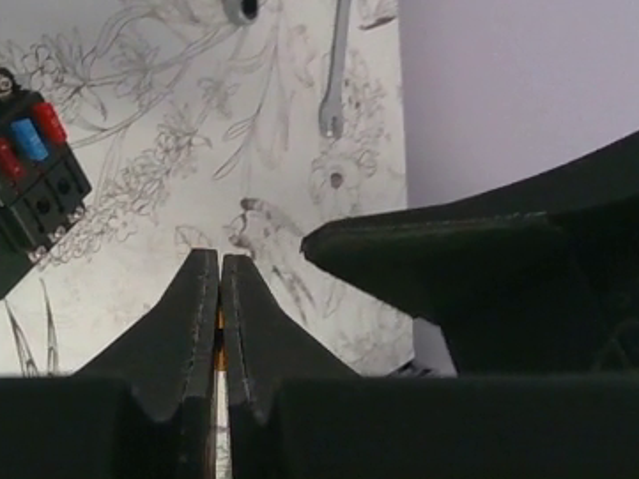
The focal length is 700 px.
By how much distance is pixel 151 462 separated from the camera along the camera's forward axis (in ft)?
0.153

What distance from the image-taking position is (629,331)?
0.705ft

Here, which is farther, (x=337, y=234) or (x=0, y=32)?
(x=0, y=32)

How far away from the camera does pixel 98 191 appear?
0.356 m

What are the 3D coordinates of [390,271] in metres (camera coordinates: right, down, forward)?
(0.020, 0.009, 0.208)

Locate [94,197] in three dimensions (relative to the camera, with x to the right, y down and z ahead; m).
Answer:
(-0.119, -0.022, 0.355)

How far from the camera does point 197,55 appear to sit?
0.432 meters

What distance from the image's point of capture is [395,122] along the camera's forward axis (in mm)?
733

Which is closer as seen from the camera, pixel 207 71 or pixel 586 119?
pixel 207 71

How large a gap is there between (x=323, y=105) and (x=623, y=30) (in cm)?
32.2

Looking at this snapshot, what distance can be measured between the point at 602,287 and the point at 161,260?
254 mm

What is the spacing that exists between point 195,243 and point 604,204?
27.5cm

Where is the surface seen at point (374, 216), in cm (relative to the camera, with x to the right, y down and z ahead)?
(1.5, -0.7, 19.6)

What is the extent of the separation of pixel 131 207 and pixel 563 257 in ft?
0.784

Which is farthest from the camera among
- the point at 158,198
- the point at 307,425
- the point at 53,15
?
the point at 158,198

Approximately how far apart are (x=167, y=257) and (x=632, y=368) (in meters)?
0.267

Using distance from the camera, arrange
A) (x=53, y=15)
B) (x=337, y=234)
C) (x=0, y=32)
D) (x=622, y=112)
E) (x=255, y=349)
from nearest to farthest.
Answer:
(x=255, y=349)
(x=337, y=234)
(x=0, y=32)
(x=53, y=15)
(x=622, y=112)

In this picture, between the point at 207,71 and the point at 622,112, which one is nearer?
the point at 207,71

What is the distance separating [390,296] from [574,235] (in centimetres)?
5.7

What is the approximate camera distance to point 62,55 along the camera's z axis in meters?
0.332

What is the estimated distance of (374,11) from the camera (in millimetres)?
683

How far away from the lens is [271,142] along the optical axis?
1.681ft

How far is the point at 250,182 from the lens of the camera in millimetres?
488
